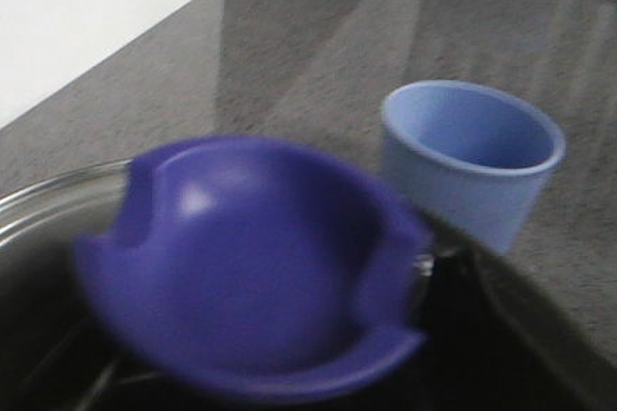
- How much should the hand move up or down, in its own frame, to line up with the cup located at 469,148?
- down: 7.3 centimetres
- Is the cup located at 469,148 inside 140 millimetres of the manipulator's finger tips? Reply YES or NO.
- NO
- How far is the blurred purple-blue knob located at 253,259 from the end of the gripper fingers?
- approx 1.0 centimetres
